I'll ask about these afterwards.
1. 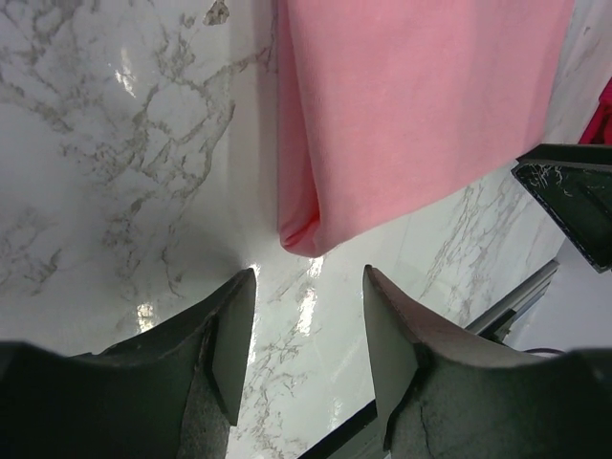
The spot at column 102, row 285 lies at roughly 11.4 centimetres from the camera.
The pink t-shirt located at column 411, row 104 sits 14.2 centimetres from the camera.
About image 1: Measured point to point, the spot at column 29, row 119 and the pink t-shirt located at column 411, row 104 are 11.9 centimetres apart.
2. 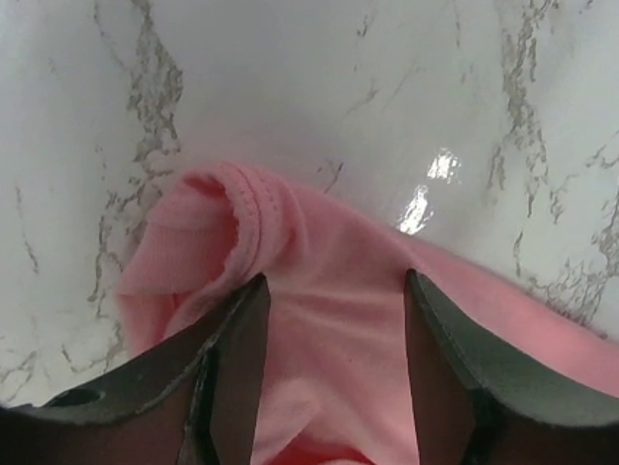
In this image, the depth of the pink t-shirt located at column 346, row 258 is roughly 14.7 centimetres.
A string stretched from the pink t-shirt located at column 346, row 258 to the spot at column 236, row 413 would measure 5.4 centimetres.
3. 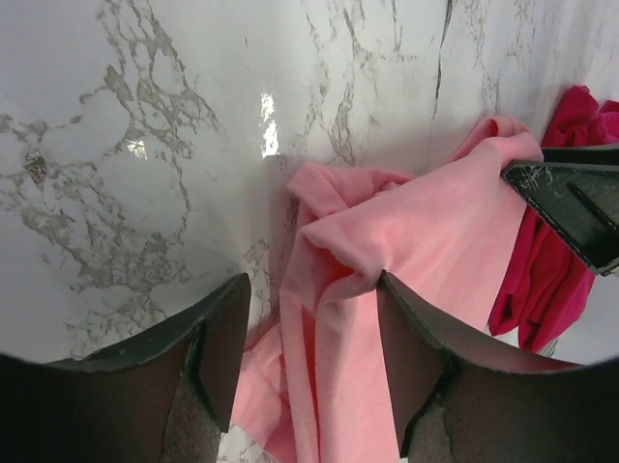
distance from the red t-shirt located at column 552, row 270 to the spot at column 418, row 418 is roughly 33.0 centimetres
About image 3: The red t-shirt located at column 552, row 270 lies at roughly 35.4 centimetres from the camera.
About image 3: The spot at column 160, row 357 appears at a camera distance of 6.9 centimetres.
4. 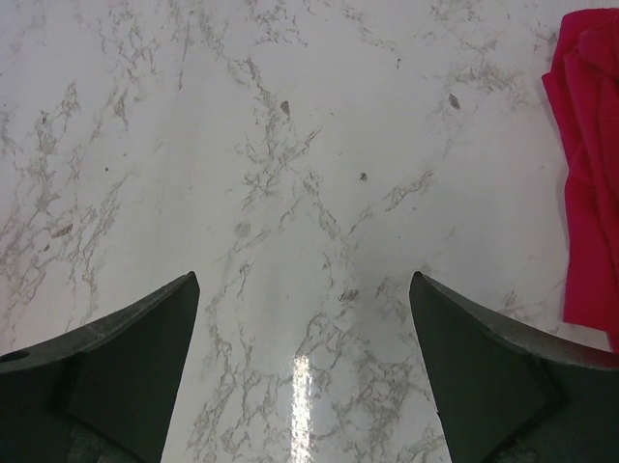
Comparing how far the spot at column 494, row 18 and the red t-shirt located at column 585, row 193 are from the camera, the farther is the spot at column 494, row 18.
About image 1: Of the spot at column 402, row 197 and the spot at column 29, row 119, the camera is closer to the spot at column 29, row 119.
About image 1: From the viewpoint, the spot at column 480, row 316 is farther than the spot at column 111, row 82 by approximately 38.6 centimetres.
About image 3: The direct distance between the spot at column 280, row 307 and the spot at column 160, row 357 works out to 9.6 centimetres.
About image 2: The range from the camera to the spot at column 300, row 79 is 13.1 centimetres.
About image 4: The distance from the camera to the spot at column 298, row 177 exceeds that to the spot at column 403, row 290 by 5.1 centimetres.
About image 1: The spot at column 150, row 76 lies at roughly 9.7 centimetres from the camera.
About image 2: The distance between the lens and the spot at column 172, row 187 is 13.4 centimetres.
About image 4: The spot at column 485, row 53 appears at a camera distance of 26.1 centimetres.
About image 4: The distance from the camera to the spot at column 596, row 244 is 18.9 centimetres.
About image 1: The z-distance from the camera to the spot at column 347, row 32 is 11.0 centimetres.
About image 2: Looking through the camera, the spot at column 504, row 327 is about 18.9 centimetres away.
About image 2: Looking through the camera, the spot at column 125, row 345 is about 14.9 centimetres away.
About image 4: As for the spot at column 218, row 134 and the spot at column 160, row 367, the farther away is the spot at column 218, row 134.
